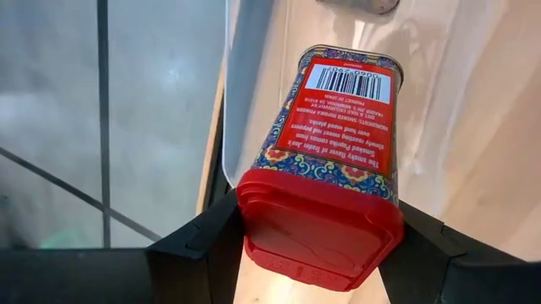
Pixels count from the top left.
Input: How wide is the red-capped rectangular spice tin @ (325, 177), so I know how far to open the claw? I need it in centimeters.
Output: approximately 4.0 cm
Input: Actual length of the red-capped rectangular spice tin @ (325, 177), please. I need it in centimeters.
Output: approximately 9.5 cm
